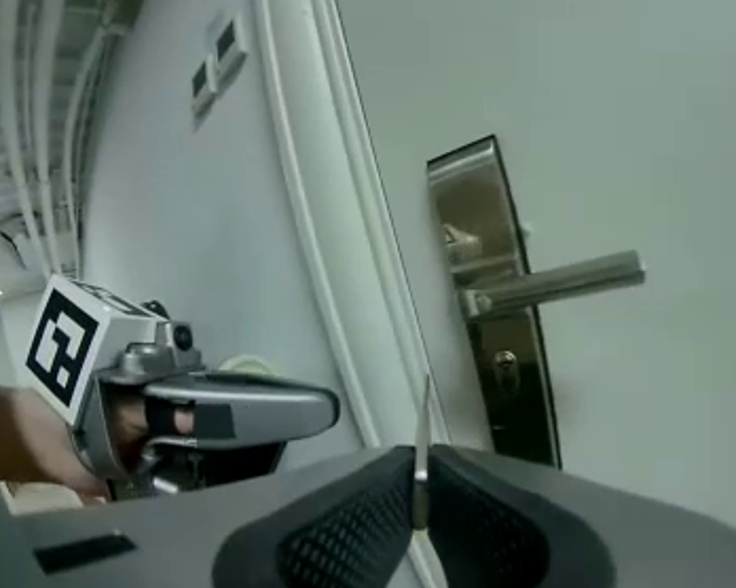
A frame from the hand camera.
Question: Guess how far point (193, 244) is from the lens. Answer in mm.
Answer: Approx. 684 mm

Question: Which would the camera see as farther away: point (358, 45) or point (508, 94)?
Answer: Point (358, 45)

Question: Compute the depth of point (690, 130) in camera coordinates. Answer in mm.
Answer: Approx. 141 mm

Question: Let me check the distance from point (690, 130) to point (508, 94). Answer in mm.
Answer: Approx. 146 mm

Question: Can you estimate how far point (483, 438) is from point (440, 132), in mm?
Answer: Approx. 319 mm

